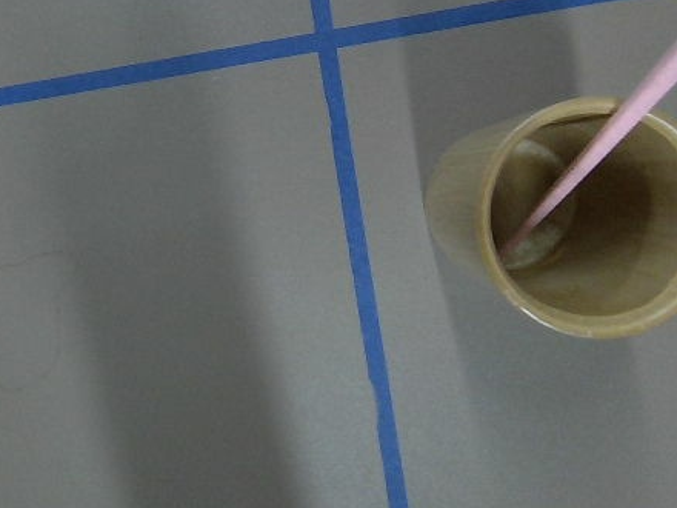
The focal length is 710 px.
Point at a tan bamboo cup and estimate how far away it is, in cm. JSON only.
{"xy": [623, 254], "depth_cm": 29.0}
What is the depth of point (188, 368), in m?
0.39
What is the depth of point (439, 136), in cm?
37.4
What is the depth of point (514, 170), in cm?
36.2
